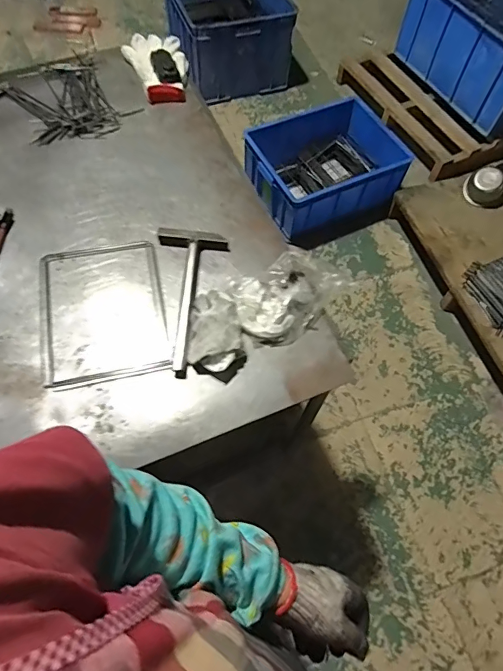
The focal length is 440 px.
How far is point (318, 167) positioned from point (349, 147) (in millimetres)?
150

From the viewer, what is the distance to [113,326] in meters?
0.721

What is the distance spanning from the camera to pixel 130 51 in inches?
41.02

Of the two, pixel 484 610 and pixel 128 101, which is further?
pixel 484 610

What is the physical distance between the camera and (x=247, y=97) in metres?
2.153

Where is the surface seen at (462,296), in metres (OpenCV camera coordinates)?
(0.723, -0.133, 1.490)

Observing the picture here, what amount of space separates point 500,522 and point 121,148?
140.2 centimetres

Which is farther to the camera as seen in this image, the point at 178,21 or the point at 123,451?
the point at 178,21

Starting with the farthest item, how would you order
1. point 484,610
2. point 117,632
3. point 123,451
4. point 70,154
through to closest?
point 484,610 → point 70,154 → point 123,451 → point 117,632

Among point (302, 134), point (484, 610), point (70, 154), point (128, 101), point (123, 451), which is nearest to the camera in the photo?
point (123, 451)

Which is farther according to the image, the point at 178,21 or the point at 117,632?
the point at 178,21

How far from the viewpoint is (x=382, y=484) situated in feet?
4.248

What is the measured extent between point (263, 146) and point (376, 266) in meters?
0.653

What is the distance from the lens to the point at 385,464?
132.3 centimetres

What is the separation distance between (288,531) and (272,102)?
1.913m

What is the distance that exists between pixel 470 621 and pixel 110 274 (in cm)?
123.5

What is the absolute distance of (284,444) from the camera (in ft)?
4.303

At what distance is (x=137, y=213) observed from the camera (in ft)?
2.756

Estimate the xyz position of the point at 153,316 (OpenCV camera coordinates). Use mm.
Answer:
(-163, -31, 727)

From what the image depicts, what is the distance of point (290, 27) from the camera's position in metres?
1.929

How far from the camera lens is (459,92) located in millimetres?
1883

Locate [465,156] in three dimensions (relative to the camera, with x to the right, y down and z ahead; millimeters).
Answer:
(905, -758, 1841)

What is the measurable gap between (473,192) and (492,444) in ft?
3.098
